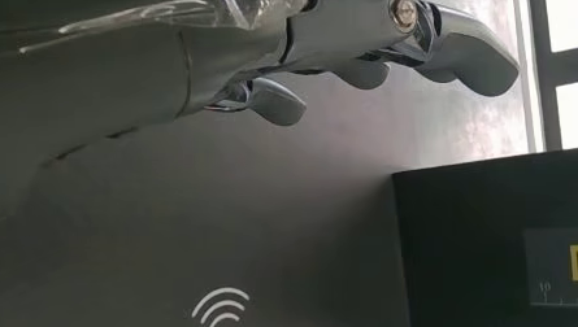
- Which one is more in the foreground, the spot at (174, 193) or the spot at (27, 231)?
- the spot at (27, 231)
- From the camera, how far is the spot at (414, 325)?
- 38.2 centimetres
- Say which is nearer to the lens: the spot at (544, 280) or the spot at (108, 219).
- the spot at (108, 219)
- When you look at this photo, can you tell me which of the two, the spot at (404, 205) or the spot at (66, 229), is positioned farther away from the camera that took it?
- the spot at (404, 205)
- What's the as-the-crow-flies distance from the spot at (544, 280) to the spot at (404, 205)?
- 10.8 centimetres
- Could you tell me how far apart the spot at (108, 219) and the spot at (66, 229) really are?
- 1.7 centimetres
